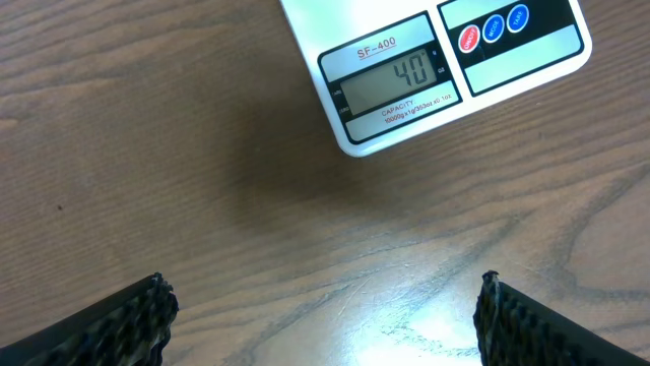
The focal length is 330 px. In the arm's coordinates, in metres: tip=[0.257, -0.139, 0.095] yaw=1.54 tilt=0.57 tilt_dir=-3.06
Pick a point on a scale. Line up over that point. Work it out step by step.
Scale: pixel (416, 61)
Where the gripper would land: (337, 258)
Error right in the picture ~ 0.045 m
Error up in the picture ~ 0.111 m
Picture right, in the arm's axes = (cos(yaw), sin(yaw)) = (cos(1.54), sin(1.54)) = (0.031, 1.000)
Picture up, in the arm's axes = (-sin(yaw), cos(yaw)) = (-1.000, 0.031)
Move = error right * picture right + error up * picture up = 0.045 * (0.031, 1.000) + 0.111 * (-1.000, 0.031) = (-0.110, 0.048) m
New position = tip + move = (0.257, -0.139) + (-0.110, 0.048) = (0.147, -0.091) m
Length of the move = sqrt((-0.110)**2 + 0.048**2) = 0.120 m
Lined up already (within 0.02 m)? 0.120 >= 0.02, so no
